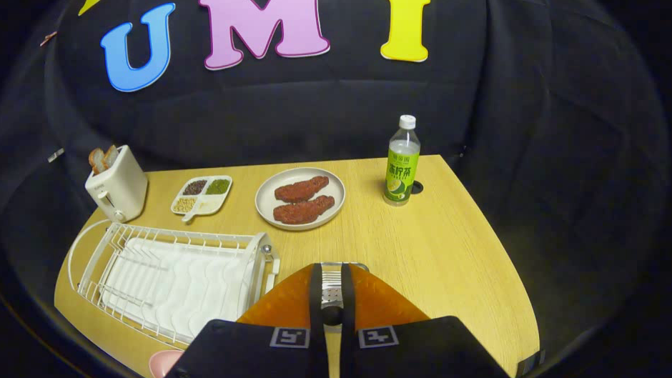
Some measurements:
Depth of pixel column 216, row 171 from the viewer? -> 62.7 cm
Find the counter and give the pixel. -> column 442, row 263
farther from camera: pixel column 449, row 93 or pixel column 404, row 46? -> Pixel column 449, row 93
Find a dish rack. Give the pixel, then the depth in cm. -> column 171, row 274, 33.3 cm
